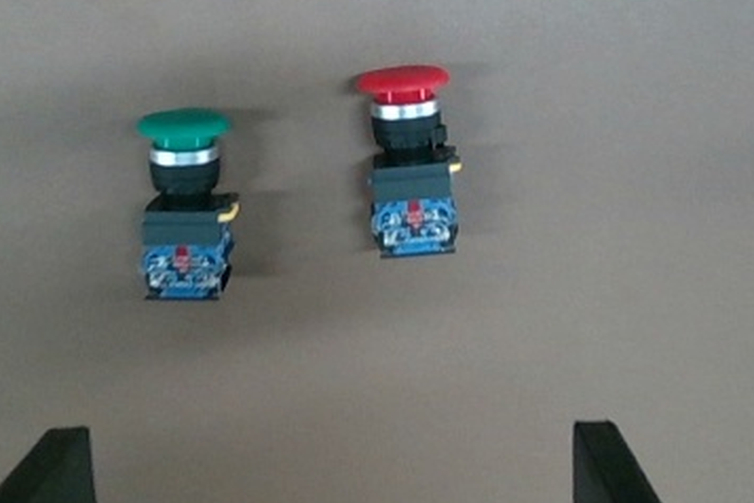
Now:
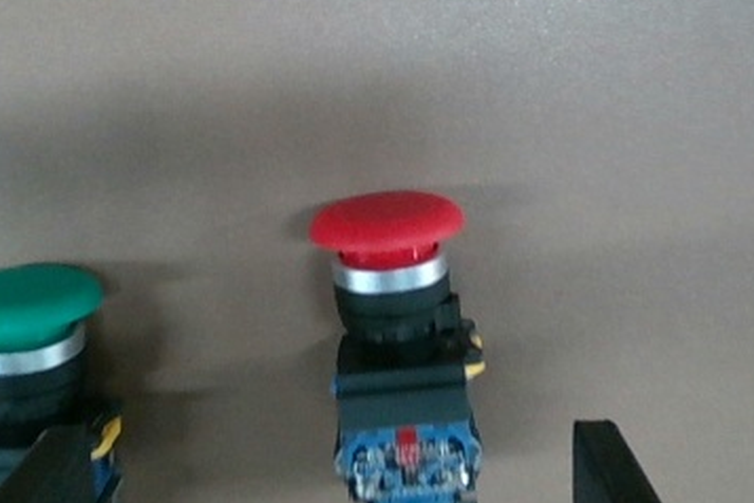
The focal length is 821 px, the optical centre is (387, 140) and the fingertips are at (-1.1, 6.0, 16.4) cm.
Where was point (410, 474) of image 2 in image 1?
[416, 229]
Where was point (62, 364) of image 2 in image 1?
[208, 162]
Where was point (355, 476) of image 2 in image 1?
[383, 231]
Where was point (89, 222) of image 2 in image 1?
[217, 85]
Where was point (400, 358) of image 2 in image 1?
[409, 158]
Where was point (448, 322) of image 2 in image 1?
[440, 139]
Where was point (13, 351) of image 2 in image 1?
[180, 151]
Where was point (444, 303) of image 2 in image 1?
[437, 128]
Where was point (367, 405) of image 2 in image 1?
[390, 186]
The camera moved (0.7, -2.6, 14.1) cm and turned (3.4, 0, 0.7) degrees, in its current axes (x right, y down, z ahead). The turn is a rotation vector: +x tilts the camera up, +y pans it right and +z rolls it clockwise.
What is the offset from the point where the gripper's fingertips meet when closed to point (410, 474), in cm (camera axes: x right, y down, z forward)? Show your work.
In image 1: (416, 229)
Lens distortion: small
Without the rotation = (416, 229) rotated by (-3.4, 0, -0.7) degrees = (418, 278)
Parallax in y = 278 - 474 = -196 px
Pixels from centre = 278 - 140 = 138 px
Depth = (focal length * move down - pixels from centre * move ahead) / parallax = (821 * (-2.6) - 138 * 14.1) / (-196) = (-2134.6 - 1945.8) / (-196) = -4080.4 / (-196) = 20.8 cm
Right of the camera = (x - centre x) * depth / focal length = (410 - 387) * 20.8 / 821 = 0.6 cm
Down from the camera = (y - centre y) * depth / focal length = (474 - 140) * 20.8 / 821 = 8.5 cm
From the fingertips = (right, down, depth) - fingertips = (0.6, 8.5, 20.8) - (-1.1, 6.0, 16.4) = (1.7, 2.5, 4.4) cm
Is that point where the fingertips would close? no
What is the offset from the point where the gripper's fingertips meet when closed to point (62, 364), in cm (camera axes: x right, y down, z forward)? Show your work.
In image 1: (208, 162)
Lens distortion: small
Without the rotation = (208, 162) rotated by (-3.4, 0, -0.7) degrees = (208, 213)
Parallax in y = 213 - 364 = -151 px
Pixels from centre = 213 - 140 = 73 px
Depth = (focal length * move down - pixels from centre * move ahead) / parallax = (821 * (-2.6) - 73 * 14.1) / (-151) = (-2134.6 - 1029.3) / (-151) = -3163.9 / (-151) = 21.0 cm
Right of the camera = (x - centre x) * depth / focal length = (62 - 387) * 21.0 / 821 = -8.3 cm
Down from the camera = (y - centre y) * depth / focal length = (364 - 140) * 21.0 / 821 = 5.7 cm
From the fingertips = (right, down, depth) - fingertips = (-8.3, 5.7, 21.0) - (-1.1, 6.0, 16.4) = (-7.2, -0.3, 4.6) cm
Is that point where the fingertips would close? no
